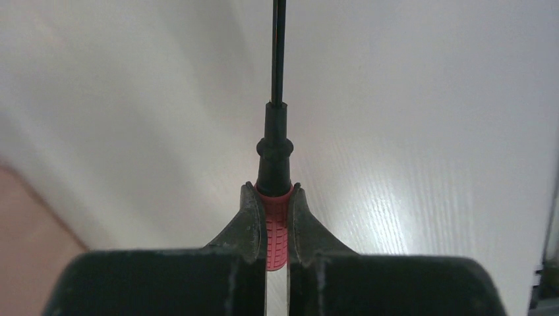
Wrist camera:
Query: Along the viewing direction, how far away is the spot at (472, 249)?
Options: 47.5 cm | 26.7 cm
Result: 26.7 cm
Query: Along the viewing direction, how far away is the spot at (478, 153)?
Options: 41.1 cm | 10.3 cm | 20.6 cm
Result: 20.6 cm
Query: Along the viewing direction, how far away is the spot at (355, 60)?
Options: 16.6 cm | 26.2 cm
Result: 16.6 cm
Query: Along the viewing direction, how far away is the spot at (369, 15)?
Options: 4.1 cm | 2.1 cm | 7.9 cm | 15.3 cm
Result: 15.3 cm
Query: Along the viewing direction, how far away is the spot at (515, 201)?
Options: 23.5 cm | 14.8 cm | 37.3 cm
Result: 23.5 cm
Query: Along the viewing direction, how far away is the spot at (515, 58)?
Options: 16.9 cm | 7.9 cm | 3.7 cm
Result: 16.9 cm
